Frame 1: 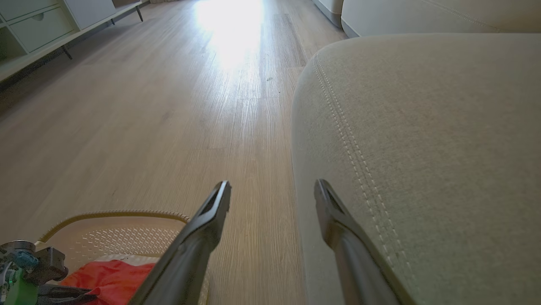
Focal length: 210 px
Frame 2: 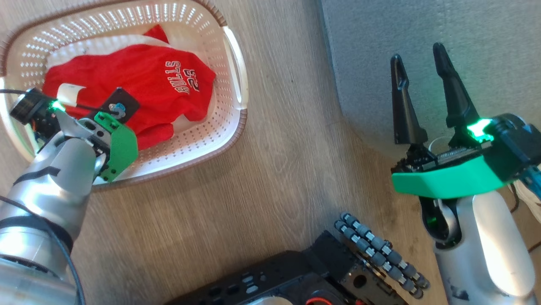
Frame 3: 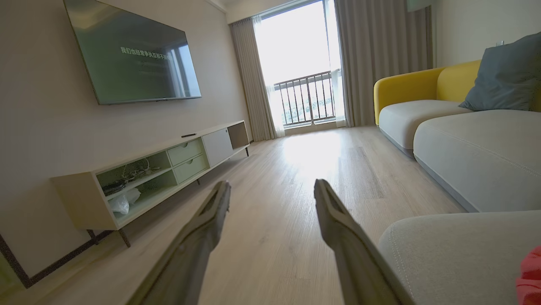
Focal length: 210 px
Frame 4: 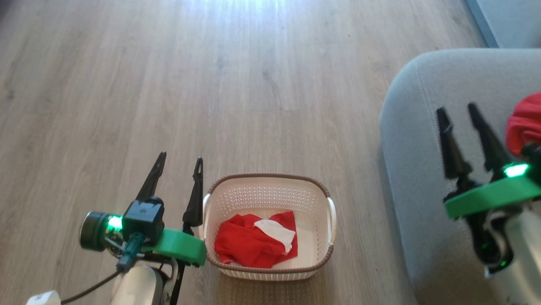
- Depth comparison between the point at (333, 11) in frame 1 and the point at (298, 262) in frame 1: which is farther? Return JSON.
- {"answer": "point at (333, 11) in frame 1"}
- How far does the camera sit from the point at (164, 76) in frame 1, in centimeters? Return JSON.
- {"answer_cm": 109.8}
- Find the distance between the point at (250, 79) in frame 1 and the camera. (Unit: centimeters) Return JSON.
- {"answer_cm": 101.8}
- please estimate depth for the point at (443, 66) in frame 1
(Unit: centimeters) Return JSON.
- {"answer_cm": 23.0}
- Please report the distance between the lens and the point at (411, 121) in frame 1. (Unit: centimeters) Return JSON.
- {"answer_cm": 18.1}
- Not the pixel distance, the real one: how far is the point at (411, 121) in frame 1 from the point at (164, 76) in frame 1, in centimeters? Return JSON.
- {"answer_cm": 120.4}
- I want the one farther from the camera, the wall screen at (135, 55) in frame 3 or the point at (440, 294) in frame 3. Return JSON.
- {"answer": "wall screen at (135, 55) in frame 3"}
